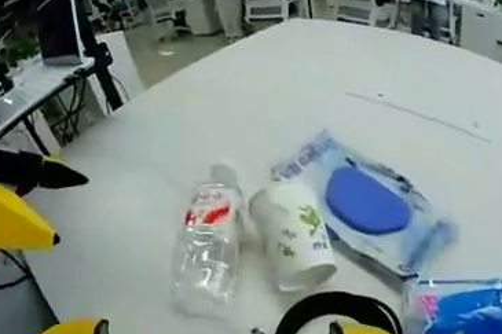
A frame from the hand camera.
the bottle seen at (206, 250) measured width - 5 cm
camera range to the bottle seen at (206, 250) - 25 cm
